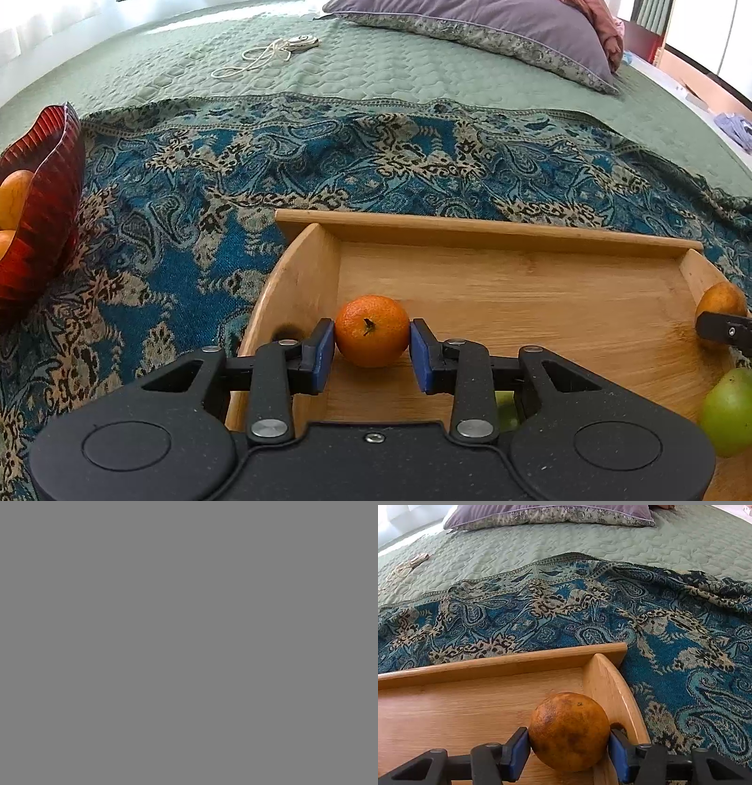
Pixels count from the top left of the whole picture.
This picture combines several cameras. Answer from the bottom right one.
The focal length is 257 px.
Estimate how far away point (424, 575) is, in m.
0.501
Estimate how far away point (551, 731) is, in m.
0.122
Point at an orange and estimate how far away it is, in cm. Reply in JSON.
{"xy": [569, 731], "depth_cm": 12.0}
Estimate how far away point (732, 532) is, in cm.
50.8
